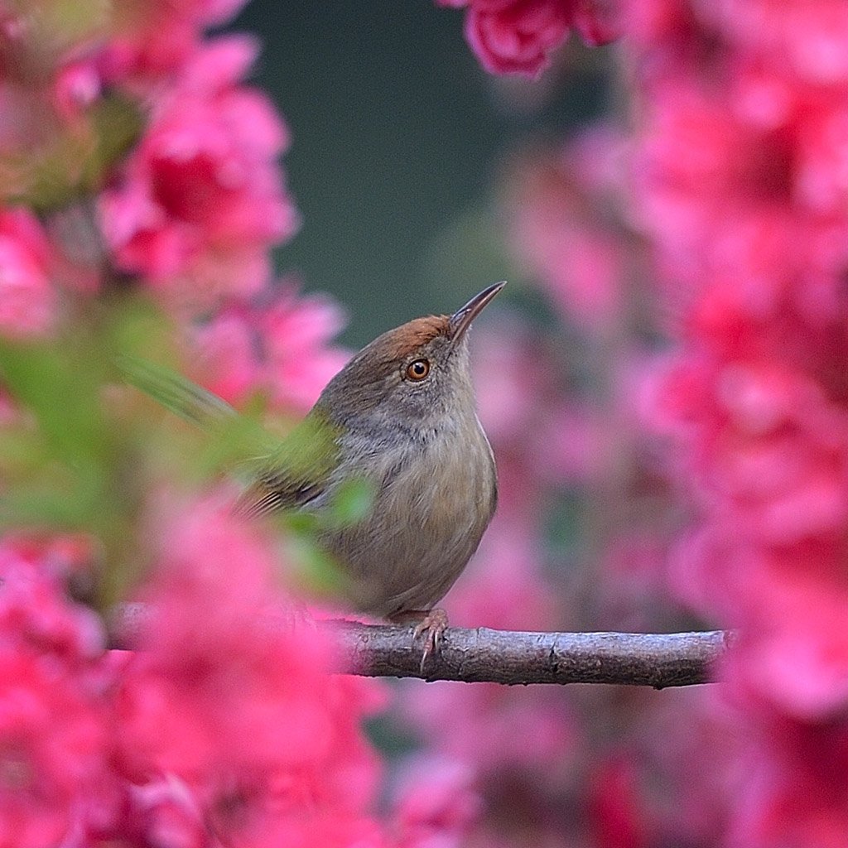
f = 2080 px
Operator: Checking: how far is the small bird seen at 394,459 from my camera right now?
Robot: 40.4 centimetres
